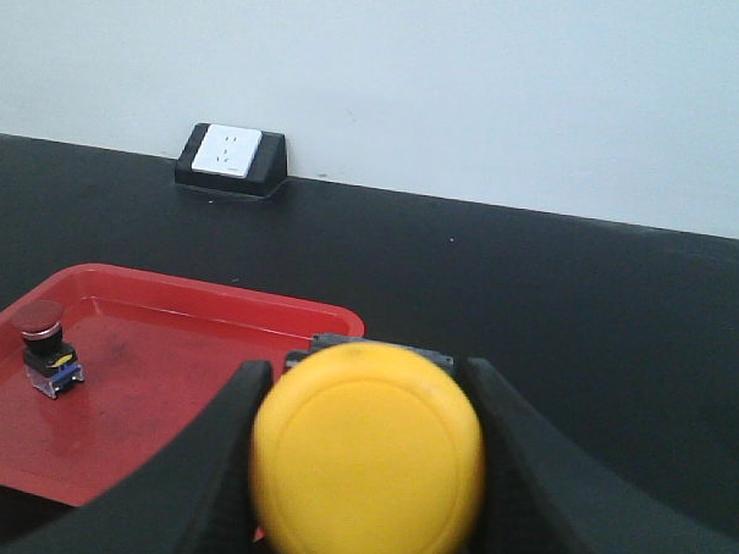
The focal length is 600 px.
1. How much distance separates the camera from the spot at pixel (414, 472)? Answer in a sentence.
From where the picture was taken, the spot at pixel (414, 472) is about 95 millimeters away.
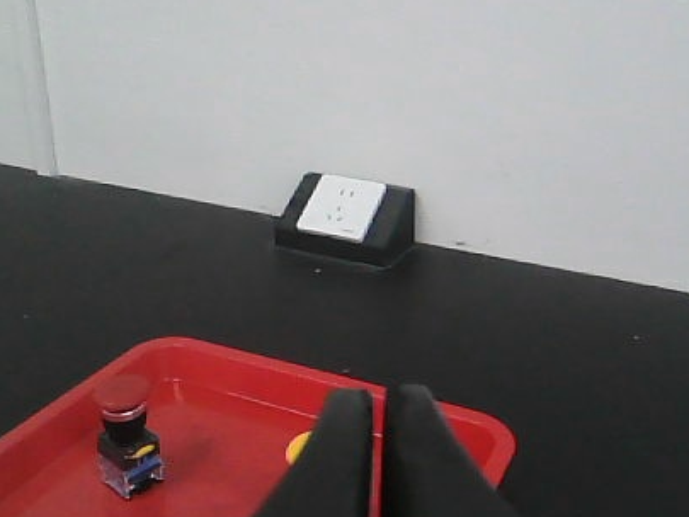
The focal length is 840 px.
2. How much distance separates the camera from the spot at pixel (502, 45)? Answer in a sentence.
From where the picture was taken, the spot at pixel (502, 45) is about 891 millimeters away.
